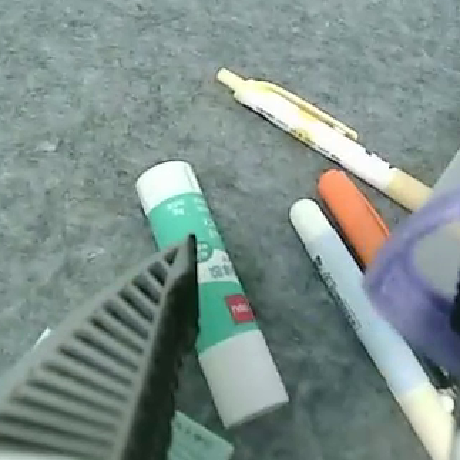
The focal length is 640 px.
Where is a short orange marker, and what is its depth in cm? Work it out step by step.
Pixel: (352, 214)
Endpoints: (337, 224), (371, 204)
Size in the image = sqrt((371 - 337)^2 + (224 - 204)^2) = 39 px
True size ≈ 1.4 cm
Distance = focal length * true size / size in the image = 640 * 1.4 / 39 = 23.0 cm
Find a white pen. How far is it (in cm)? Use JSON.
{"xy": [361, 314], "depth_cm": 20.6}
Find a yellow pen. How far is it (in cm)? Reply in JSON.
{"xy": [312, 130], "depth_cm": 24.8}
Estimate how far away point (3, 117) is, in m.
0.224
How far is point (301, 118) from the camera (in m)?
0.250
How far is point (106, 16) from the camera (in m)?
0.261
